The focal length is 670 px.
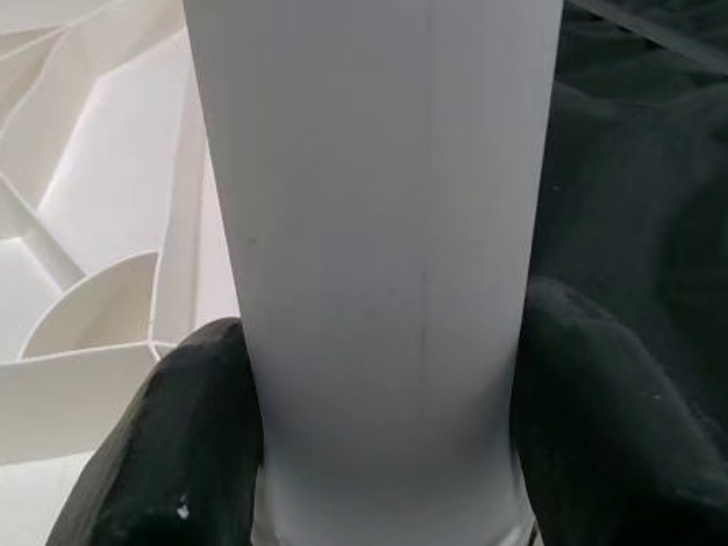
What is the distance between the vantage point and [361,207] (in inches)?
2.53

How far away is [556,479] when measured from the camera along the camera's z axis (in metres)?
0.072

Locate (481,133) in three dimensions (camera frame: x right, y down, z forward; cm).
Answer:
(1.1, -1.3, 6.3)

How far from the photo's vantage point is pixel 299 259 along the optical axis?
0.223 ft

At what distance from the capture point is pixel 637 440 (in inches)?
2.44

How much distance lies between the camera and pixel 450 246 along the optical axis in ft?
0.218

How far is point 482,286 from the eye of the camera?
0.070 meters

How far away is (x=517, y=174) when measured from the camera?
0.219 ft

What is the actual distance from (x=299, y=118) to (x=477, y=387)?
0.119 feet

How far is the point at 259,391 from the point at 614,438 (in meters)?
0.040

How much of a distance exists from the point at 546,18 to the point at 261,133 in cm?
2.9

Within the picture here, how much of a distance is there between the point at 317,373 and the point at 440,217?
0.074 feet

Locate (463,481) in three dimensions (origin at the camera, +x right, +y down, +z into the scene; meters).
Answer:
(0.012, 0.025, 0.081)

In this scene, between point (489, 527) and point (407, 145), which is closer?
point (407, 145)

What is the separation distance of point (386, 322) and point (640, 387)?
0.084 ft

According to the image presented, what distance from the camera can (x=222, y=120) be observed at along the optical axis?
66mm

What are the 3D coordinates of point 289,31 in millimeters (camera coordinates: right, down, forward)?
(-7, -21, 59)

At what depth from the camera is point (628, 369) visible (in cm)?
6.9
